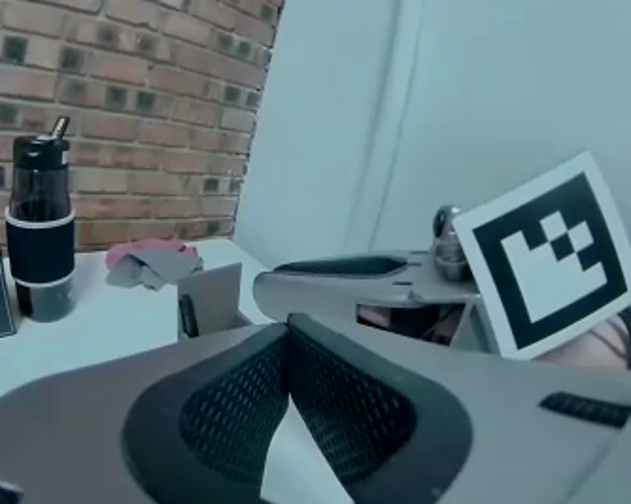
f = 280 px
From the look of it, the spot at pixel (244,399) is 8.6 centimetres from the camera.
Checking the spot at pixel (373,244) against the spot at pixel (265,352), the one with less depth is the spot at pixel (265,352).
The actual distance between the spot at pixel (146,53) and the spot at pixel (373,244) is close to 59.6 centimetres.
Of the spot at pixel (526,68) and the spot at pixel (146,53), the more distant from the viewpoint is the spot at pixel (146,53).
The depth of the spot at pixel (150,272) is 45.7 centimetres.
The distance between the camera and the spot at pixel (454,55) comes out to 37.0 centimetres.
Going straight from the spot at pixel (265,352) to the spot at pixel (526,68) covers 48.6 centimetres.
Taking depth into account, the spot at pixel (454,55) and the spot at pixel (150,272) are 63.3 centimetres apart.
